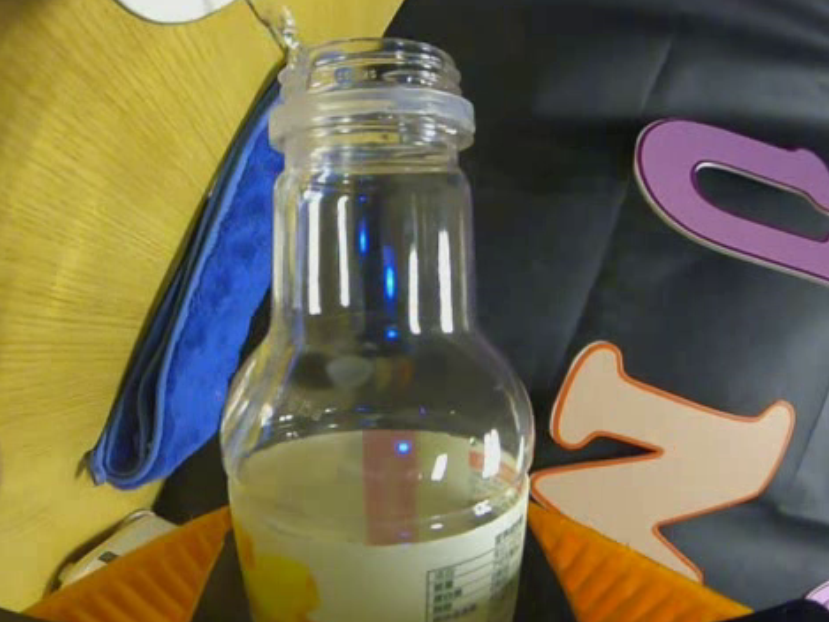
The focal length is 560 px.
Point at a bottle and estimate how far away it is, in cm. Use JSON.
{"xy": [379, 407], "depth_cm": 9.3}
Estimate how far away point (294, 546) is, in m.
0.088
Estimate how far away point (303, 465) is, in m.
0.092
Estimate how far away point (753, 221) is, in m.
0.565
